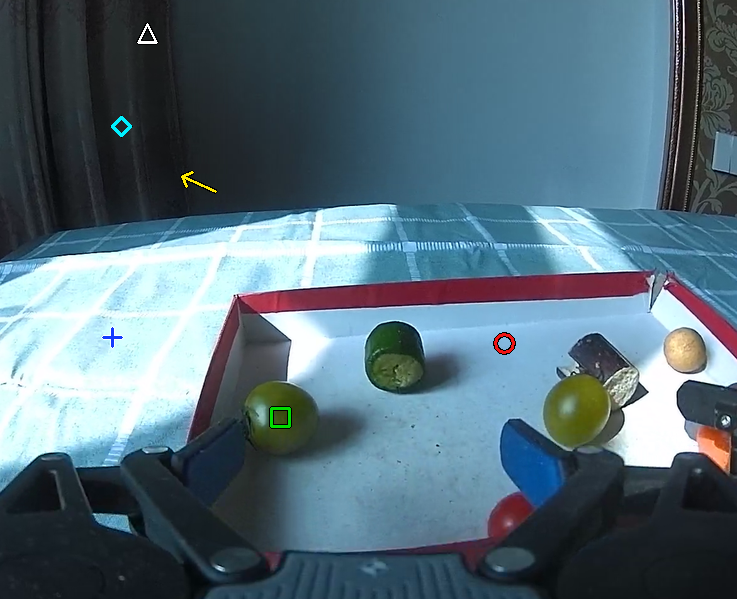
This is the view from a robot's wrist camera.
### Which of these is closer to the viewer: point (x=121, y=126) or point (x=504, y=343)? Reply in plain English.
Point (x=121, y=126) and point (x=504, y=343) differ in depth, and the closer of them is point (x=504, y=343).

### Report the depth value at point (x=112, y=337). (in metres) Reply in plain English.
The z-distance from the camera to point (x=112, y=337) is 0.311 m.

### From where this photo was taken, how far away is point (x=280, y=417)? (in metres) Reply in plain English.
Point (x=280, y=417) sits 0.203 m from the camera.

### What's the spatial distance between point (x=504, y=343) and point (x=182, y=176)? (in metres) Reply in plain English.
The distance separating point (x=504, y=343) and point (x=182, y=176) is roughly 1.157 m.

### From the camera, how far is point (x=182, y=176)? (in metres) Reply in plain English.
The camera depth at point (x=182, y=176) is 1.210 m.

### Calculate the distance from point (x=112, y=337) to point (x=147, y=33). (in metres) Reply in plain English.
The actual distance between point (x=112, y=337) and point (x=147, y=33) is close to 1.083 m.

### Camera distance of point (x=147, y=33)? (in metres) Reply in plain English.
The range from the camera to point (x=147, y=33) is 1.002 m.

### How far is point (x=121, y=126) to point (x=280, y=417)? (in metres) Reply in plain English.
As the crow flies, point (x=121, y=126) to point (x=280, y=417) is 1.072 m.

